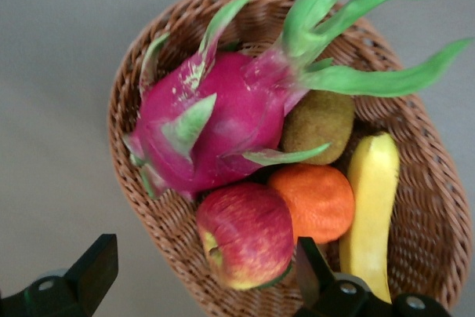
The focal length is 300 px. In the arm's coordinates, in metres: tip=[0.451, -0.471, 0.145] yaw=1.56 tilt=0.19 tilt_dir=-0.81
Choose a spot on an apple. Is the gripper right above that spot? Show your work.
Apple: at (244, 221)
Going straight down, the gripper lands at: (218, 222)
Offset right in the picture ≈ 0.017 m
Offset up in the picture ≈ 0.002 m
Picture right, in the arm's axes = (cos(yaw), sin(yaw)) = (cos(1.56), sin(1.56)) = (0.011, 1.000)
Picture up, in the arm's axes = (-sin(yaw), cos(yaw)) = (-1.000, 0.011)
Move = offset right * picture right + offset up * picture up = 0.017 * (0.011, 1.000) + 0.002 * (-1.000, 0.011) = (-0.002, 0.017) m
Target = tip + move = (0.451, -0.471) + (-0.002, 0.017) = (0.449, -0.454) m
Distance to move = sqrt((-0.002)^2 + 0.017^2) = 0.017 m
Lined up (within 0.02 m)? 0.017 < 0.02, so yes
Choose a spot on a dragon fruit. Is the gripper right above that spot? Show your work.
Dragon fruit: at (207, 131)
Going straight down, the gripper lands at: (218, 222)
Offset right in the picture ≈ -0.004 m
Offset up in the picture ≈ 0.062 m
Picture right, in the arm's axes = (cos(yaw), sin(yaw)) = (cos(1.56), sin(1.56)) = (0.011, 1.000)
Picture up, in the arm's axes = (-sin(yaw), cos(yaw)) = (-1.000, 0.011)
Move = offset right * picture right + offset up * picture up = -0.004 * (0.011, 1.000) + 0.062 * (-1.000, 0.011) = (-0.062, -0.003) m
Target = tip + move = (0.451, -0.471) + (-0.062, -0.003) = (0.389, -0.474) m
Distance to move = sqrt((-0.062)^2 + (-0.003)^2) = 0.062 m
Lined up (within 0.02 m)? 0.062 >= 0.02, so no
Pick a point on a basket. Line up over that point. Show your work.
Basket: at (430, 234)
Going straight down, the gripper lands at: (218, 222)
Offset right in the picture ≈ 0.166 m
Offset up in the picture ≈ -0.039 m
Picture right, in the arm's axes = (cos(yaw), sin(yaw)) = (cos(1.56), sin(1.56)) = (0.011, 1.000)
Picture up, in the arm's axes = (-sin(yaw), cos(yaw)) = (-1.000, 0.011)
Move = offset right * picture right + offset up * picture up = 0.166 * (0.011, 1.000) + (-0.039) * (-1.000, 0.011) = (0.041, 0.166) m
Target = tip + move = (0.451, -0.471) + (0.041, 0.166) = (0.492, -0.305) m
Distance to move = sqrt(0.041^2 + 0.166^2) = 0.171 m
Lined up already (within 0.02 m)? 0.171 >= 0.02, so no
